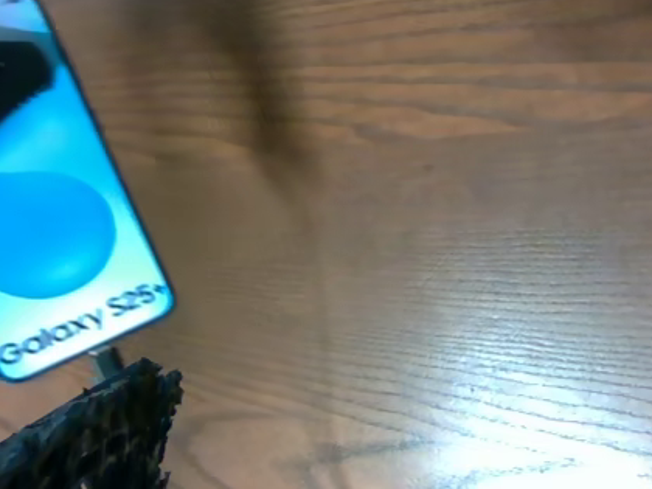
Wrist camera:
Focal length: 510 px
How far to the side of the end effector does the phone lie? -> 16.0 centimeters to the left
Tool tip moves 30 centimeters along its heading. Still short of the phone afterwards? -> No
